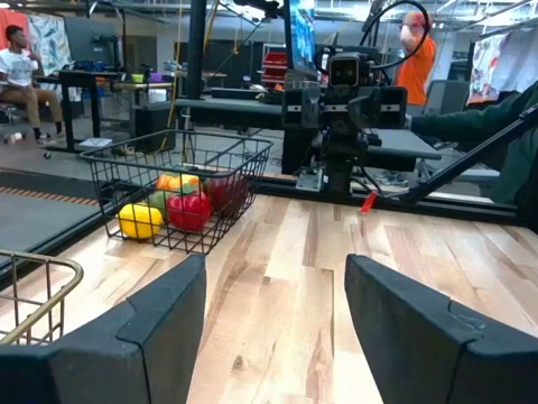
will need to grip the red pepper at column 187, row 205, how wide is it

2.6 inches

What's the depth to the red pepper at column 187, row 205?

21.5 inches

